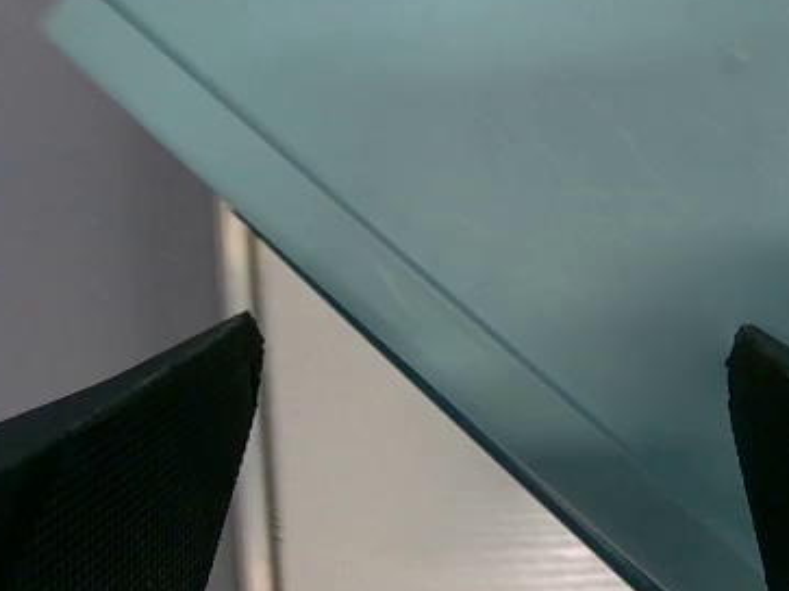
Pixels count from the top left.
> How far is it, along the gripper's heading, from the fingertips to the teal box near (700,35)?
0.045 meters
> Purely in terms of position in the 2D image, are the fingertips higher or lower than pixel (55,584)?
higher
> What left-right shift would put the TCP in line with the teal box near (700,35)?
0.037 meters to the right
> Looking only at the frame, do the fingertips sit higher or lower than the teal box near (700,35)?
lower
